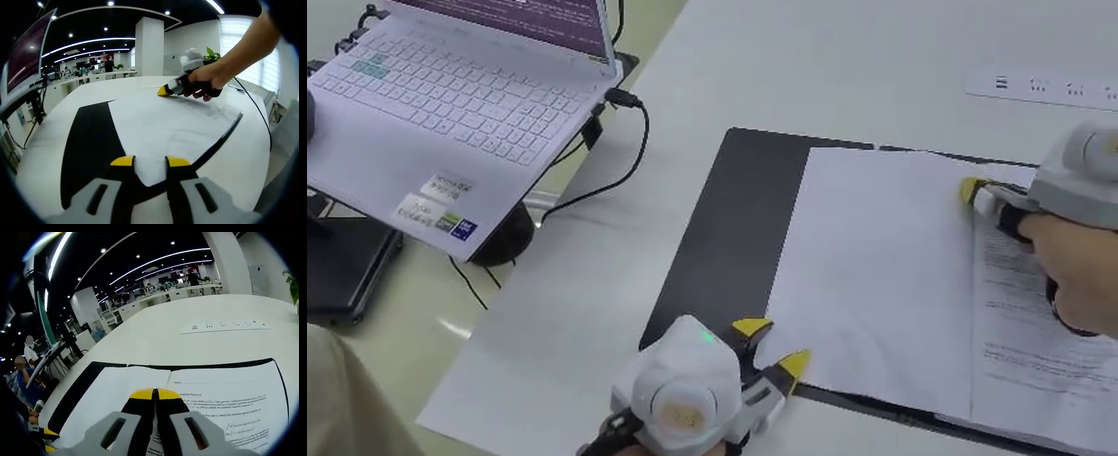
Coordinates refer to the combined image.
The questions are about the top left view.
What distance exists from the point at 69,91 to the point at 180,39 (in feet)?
13.311

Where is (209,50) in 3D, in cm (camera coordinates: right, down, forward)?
(60.4, -62.4, 71.2)

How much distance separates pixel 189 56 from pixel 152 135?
0.236 meters

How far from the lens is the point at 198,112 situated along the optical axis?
22.8 cm

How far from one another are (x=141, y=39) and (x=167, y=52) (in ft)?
5.066

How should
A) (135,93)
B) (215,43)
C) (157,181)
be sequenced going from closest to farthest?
(157,181)
(135,93)
(215,43)

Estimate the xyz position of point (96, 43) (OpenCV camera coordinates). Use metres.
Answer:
(-3.282, -4.165, 4.309)

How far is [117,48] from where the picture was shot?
5480 millimetres

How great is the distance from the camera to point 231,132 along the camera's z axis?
0.536 ft

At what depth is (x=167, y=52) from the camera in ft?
11.228

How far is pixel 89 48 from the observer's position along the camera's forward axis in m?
4.503

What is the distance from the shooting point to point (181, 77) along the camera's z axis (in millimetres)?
254

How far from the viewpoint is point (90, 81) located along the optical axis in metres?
1.867

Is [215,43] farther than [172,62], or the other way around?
[172,62]

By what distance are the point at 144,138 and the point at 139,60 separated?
2.991 m

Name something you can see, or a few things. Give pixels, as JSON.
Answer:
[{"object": "black band", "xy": [212, 90]}]

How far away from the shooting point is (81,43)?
121.95 inches

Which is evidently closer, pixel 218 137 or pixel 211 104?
pixel 218 137
